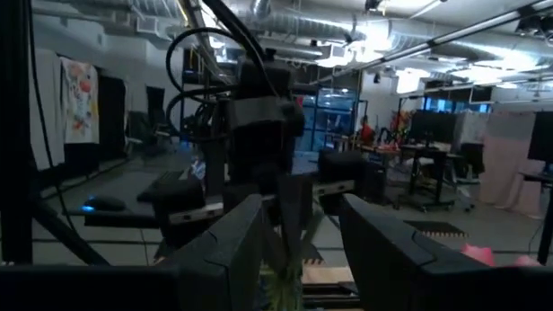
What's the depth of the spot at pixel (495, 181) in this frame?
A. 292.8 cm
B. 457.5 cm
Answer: B
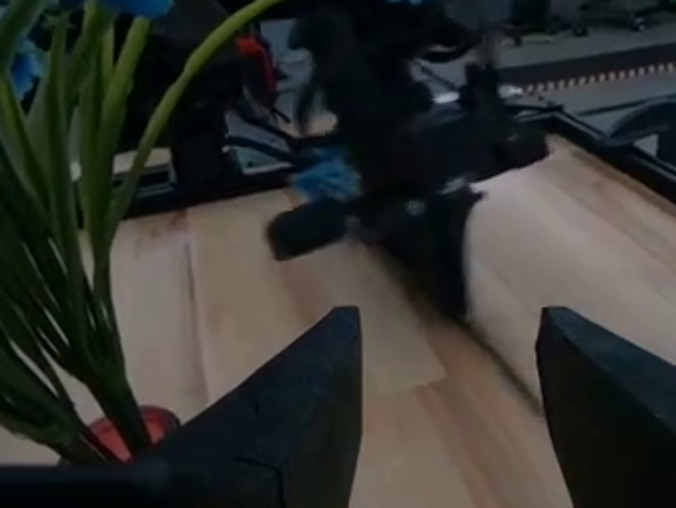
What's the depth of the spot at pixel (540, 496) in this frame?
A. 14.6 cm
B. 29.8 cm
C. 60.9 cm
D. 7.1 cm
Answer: B
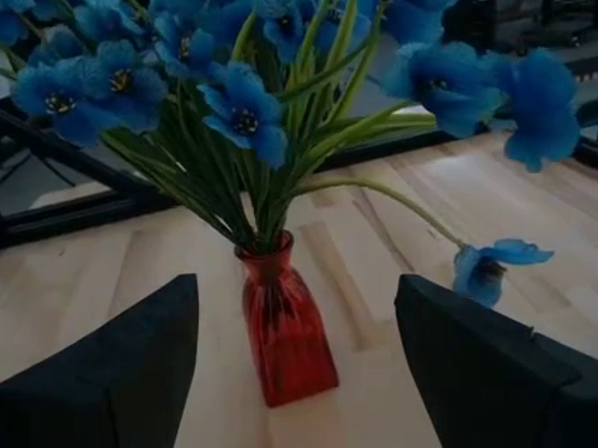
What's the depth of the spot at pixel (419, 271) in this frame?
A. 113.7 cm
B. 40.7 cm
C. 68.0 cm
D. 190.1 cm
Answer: B
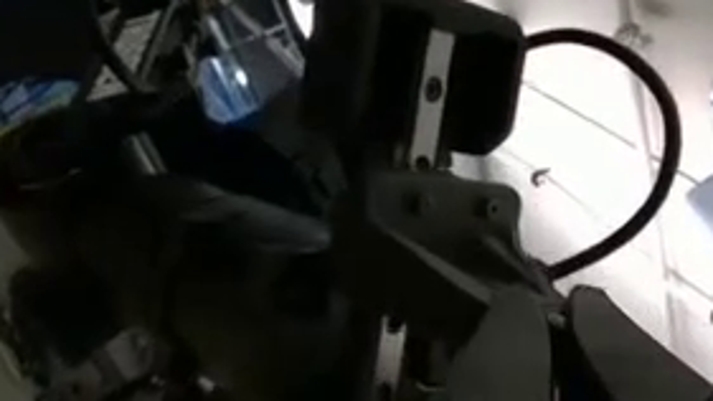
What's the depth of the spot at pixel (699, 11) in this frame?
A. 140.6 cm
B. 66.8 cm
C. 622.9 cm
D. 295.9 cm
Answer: D
